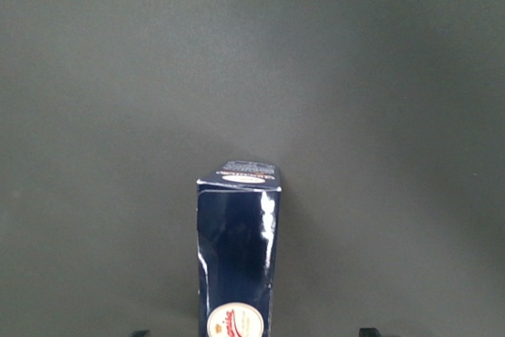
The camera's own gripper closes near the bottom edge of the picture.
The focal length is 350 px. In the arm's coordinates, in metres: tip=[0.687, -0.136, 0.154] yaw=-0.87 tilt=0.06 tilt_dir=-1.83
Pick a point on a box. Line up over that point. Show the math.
Box: pixel (240, 284)
Spot straight below the gripper: (253, 319)
Gap right in the picture ~ -0.007 m
Gap up in the picture ~ 0.019 m
Picture right, in the arm's axes = (cos(yaw), sin(yaw)) = (cos(-0.87), sin(-0.87)) = (0.645, -0.764)
Picture up, in the arm's axes = (-sin(yaw), cos(yaw)) = (0.764, 0.645)
Move = gap right * picture right + gap up * picture up = -0.007 * (0.645, -0.764) + 0.019 * (0.764, 0.645) = (0.010, 0.018) m
New position = tip + move = (0.687, -0.136) + (0.010, 0.018) = (0.697, -0.118) m
Distance to move = sqrt(0.010**2 + 0.018**2) = 0.021 m
Already lined up (within 0.02 m)? 0.021 >= 0.02, so no
